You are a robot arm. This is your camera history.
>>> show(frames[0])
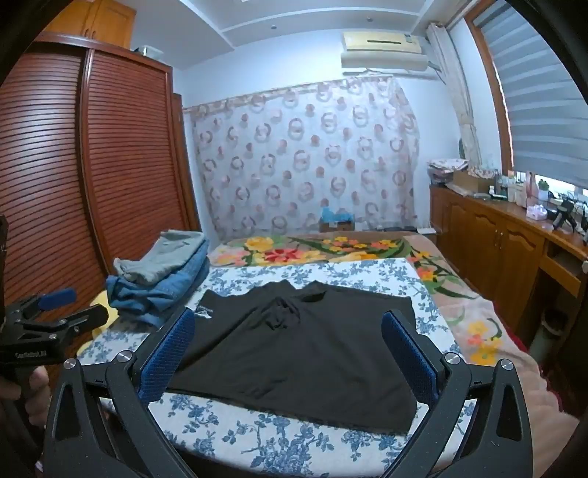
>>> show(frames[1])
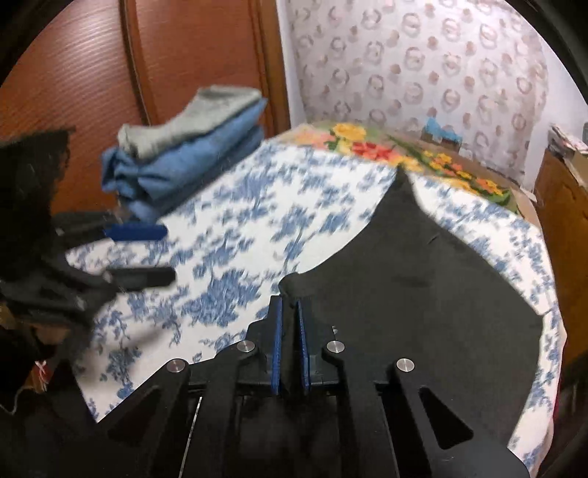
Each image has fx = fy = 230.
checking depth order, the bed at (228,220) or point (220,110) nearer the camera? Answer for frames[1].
The bed at (228,220)

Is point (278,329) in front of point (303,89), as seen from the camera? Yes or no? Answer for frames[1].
Yes

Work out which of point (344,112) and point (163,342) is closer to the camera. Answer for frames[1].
Point (163,342)

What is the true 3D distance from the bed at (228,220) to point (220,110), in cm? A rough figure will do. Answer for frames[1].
20cm

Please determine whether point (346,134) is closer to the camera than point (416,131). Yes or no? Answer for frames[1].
Yes

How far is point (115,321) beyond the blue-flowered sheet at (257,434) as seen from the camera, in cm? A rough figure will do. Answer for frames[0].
21cm

